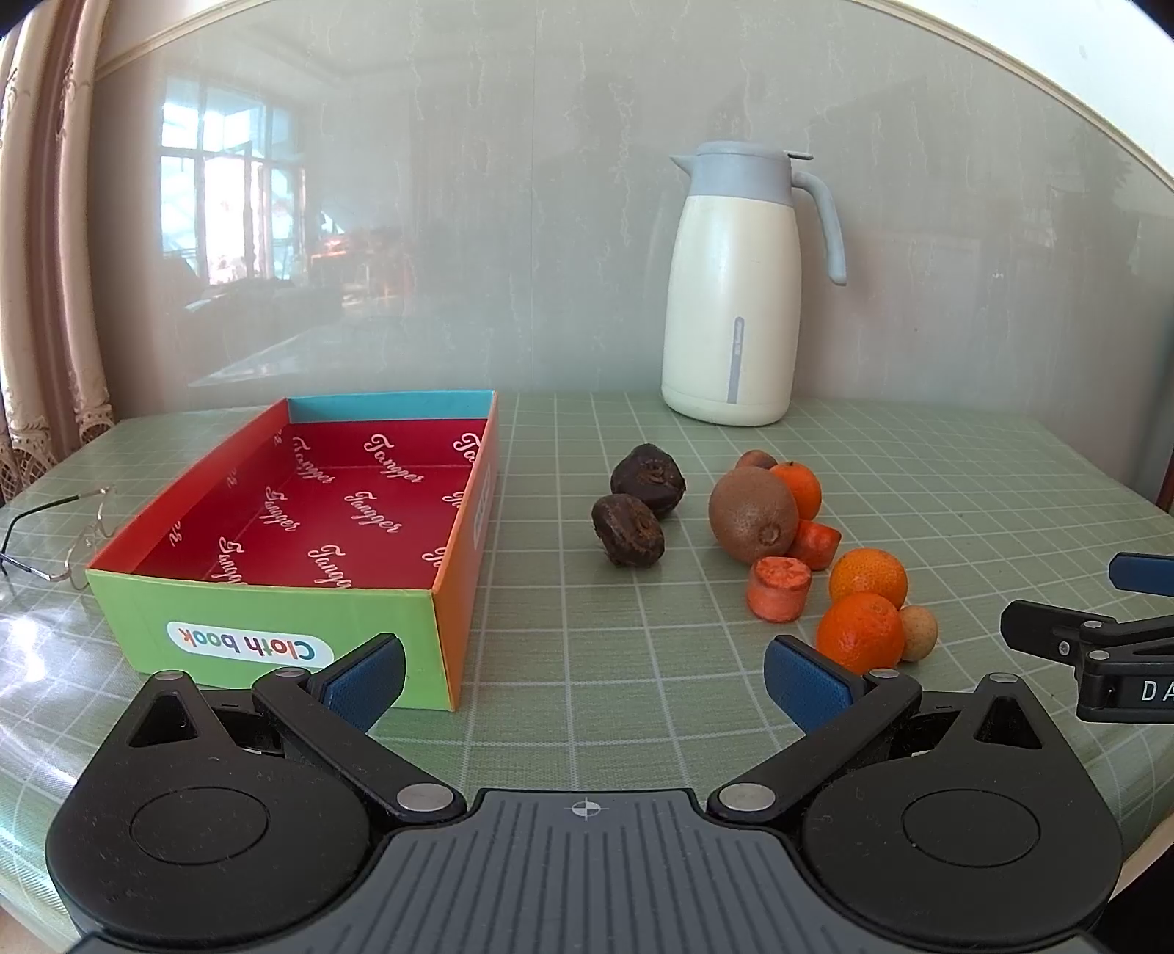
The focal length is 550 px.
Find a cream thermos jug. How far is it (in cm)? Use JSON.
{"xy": [731, 323], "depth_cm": 44.1}
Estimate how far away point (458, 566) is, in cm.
20.2
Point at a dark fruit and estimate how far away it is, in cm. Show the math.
Pixel: (650, 475)
Edges: (620, 461), (682, 496)
Size in pixels = sqrt((682 - 620)^2 + (496 - 461)^2) = 71 px
True size ≈ 4.4 cm
Depth = focal length * true size / size in pixels = 550 * 4.4 / 71 = 34.1 cm
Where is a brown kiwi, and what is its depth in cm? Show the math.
Pixel: (752, 505)
Edges: (710, 524), (794, 502)
Size in pixels = sqrt((794 - 710)^2 + (524 - 502)^2) = 87 px
True size ≈ 4.6 cm
Depth = focal length * true size / size in pixels = 550 * 4.6 / 87 = 29.1 cm
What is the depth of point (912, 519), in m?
0.339
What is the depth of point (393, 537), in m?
0.301
